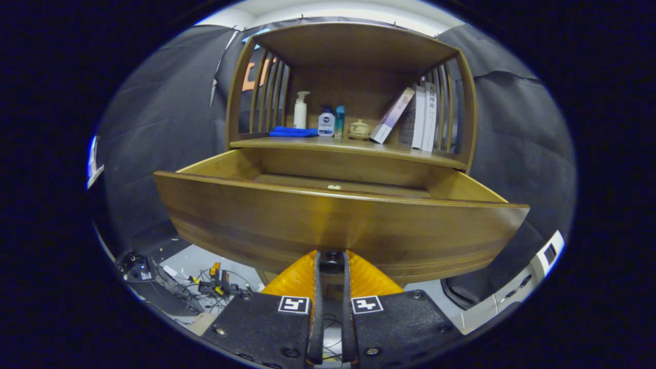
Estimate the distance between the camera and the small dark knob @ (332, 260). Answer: ~5.0 in
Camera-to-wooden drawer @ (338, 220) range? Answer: ~5.2 in
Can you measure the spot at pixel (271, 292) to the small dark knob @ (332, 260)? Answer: ~2.5 in
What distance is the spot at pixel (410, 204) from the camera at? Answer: ~4.8 in
